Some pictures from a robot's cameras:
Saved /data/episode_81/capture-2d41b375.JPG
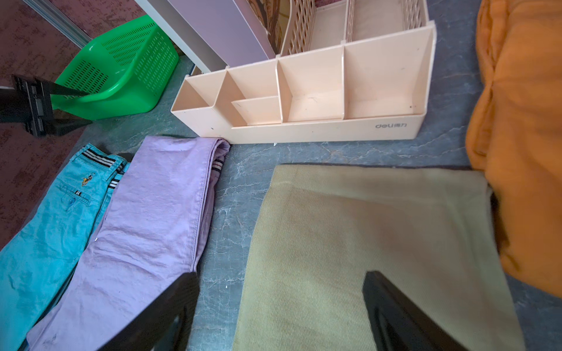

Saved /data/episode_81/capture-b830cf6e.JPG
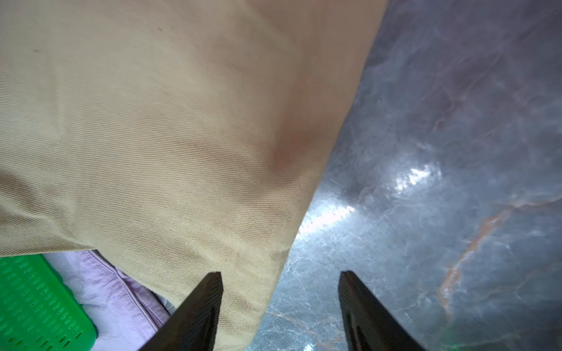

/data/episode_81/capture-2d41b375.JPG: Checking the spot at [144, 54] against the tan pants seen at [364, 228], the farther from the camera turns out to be the spot at [144, 54].
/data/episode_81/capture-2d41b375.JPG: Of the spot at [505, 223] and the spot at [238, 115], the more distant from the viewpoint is the spot at [238, 115].
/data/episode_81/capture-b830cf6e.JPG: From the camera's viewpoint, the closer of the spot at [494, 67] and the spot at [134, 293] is the spot at [494, 67].
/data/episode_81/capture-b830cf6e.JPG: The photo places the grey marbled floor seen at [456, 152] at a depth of 4.2 in.
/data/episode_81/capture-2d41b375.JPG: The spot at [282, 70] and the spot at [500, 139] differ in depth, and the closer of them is the spot at [500, 139].
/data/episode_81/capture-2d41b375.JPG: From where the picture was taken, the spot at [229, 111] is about 11.7 in away.
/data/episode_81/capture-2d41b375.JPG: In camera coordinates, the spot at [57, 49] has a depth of 23.0 in.
